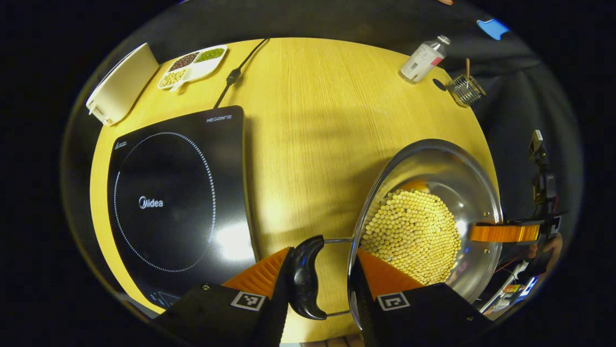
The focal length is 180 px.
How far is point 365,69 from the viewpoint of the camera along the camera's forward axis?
310 millimetres

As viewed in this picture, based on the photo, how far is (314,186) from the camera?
0.760ft

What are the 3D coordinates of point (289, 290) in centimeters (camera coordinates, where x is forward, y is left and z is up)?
(9.3, 1.5, -8.8)

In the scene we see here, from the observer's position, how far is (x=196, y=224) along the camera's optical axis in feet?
0.521

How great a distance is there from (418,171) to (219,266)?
0.264 metres

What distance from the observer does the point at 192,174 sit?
0.563 feet

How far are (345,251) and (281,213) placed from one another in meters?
0.101

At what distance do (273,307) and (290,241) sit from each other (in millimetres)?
146

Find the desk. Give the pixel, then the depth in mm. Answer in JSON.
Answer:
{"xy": [311, 131], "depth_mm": 253}

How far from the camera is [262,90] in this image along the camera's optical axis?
10.44 inches

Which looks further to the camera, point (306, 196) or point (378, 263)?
point (306, 196)

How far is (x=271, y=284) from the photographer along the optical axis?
8.4 cm

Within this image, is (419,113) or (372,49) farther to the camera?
(372,49)

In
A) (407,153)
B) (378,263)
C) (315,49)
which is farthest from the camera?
(315,49)

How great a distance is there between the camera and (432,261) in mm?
162

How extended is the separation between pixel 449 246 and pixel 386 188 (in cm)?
15.3

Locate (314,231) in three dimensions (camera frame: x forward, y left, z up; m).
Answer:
(0.215, -0.007, -0.085)

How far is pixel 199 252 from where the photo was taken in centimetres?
15.1
